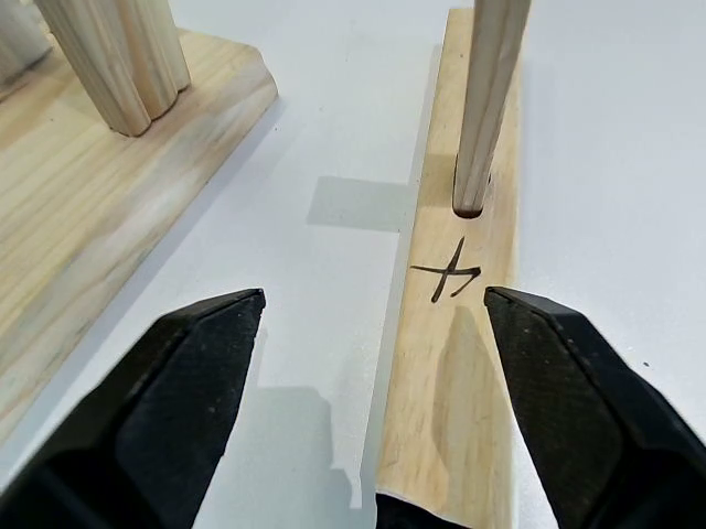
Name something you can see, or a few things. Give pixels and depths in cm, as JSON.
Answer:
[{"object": "marked leg", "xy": [457, 375], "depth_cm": 10.7}, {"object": "black pen cross", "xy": [448, 271], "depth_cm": 12.3}]

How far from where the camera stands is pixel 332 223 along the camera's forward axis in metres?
0.153

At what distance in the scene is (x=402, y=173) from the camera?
161 millimetres

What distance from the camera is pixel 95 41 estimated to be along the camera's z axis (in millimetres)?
118

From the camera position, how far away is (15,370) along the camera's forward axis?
12.0 cm

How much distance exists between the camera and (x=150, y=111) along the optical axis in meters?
0.149

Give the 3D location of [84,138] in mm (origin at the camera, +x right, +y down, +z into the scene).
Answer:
(-127, -63, 150)

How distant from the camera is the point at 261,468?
0.115m

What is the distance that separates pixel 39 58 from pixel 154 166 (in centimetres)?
11.8

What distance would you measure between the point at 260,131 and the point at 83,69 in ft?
0.244

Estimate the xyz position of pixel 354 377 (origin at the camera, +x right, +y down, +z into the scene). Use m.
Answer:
(-0.005, 0.036, 0.124)

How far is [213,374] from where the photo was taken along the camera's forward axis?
0.074 meters

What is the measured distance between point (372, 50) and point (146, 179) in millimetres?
145

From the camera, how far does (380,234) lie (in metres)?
0.148

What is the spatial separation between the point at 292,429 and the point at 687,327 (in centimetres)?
14.9

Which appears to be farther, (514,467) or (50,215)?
(50,215)

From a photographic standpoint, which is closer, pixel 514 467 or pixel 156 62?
pixel 514 467
